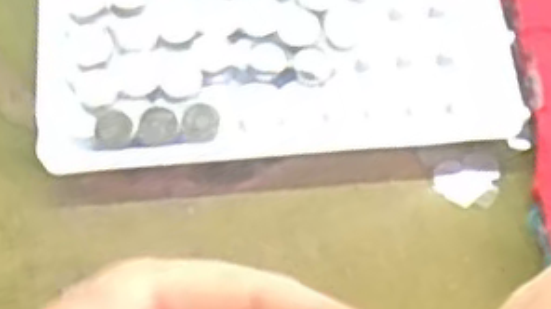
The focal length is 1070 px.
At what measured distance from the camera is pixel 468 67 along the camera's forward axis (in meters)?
0.301

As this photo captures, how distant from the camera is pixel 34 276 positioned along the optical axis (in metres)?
0.279

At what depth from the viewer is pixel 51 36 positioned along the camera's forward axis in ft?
0.973

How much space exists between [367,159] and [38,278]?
9.3 cm

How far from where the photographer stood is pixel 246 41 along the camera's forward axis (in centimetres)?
29.6

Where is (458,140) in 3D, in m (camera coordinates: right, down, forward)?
(0.050, -0.004, 0.294)

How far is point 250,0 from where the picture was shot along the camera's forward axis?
0.302 metres

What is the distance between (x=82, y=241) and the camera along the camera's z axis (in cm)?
28.3

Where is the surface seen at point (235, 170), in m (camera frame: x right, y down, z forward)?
(-0.011, 0.004, 0.294)

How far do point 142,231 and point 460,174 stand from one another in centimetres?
8.8

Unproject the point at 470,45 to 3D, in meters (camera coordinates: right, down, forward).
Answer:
(0.055, -0.031, 0.303)

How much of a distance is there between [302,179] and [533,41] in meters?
0.078

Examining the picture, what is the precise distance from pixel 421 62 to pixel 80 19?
3.81 inches

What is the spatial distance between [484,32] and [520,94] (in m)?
0.021

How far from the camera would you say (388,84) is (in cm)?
29.9

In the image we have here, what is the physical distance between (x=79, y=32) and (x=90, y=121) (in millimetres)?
28

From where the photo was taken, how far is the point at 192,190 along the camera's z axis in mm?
291

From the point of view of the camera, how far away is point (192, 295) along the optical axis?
0.601ft
